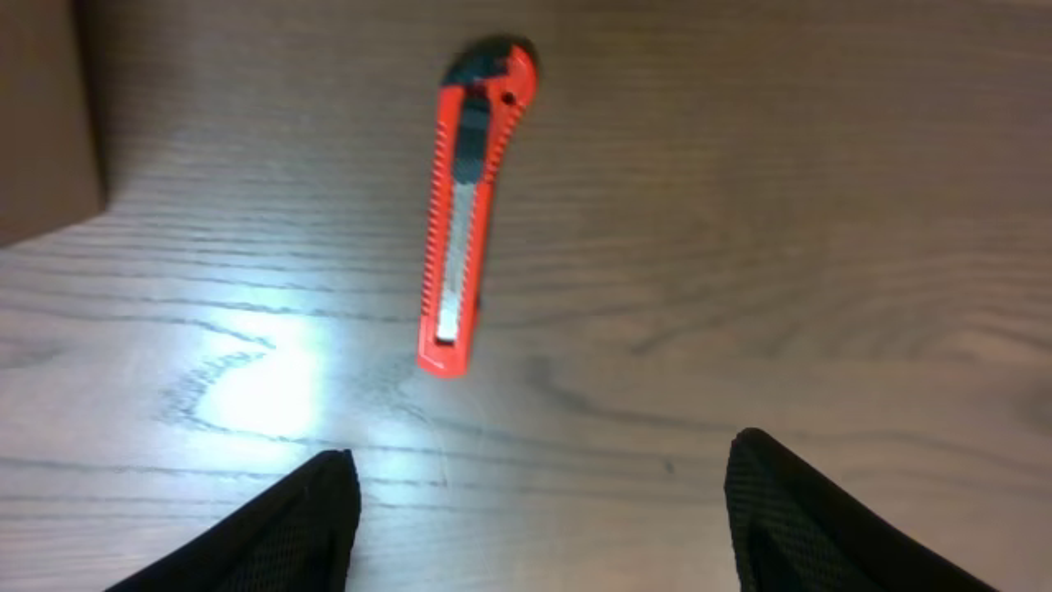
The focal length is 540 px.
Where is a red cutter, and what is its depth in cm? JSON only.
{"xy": [490, 79], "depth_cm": 21.0}
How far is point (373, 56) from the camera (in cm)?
21.1
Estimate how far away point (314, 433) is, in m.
0.263
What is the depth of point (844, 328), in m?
0.286
